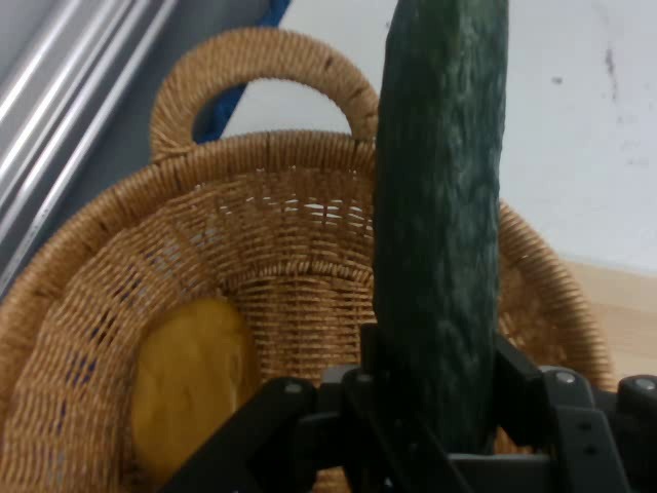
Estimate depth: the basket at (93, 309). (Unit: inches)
11.2 inches
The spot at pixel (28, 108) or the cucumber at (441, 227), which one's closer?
the cucumber at (441, 227)
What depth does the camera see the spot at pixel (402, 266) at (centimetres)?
13.7 centimetres
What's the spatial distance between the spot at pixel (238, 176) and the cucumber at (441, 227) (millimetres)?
181 millimetres
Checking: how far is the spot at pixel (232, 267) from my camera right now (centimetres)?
31.9 centimetres
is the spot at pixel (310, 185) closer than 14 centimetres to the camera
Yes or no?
no
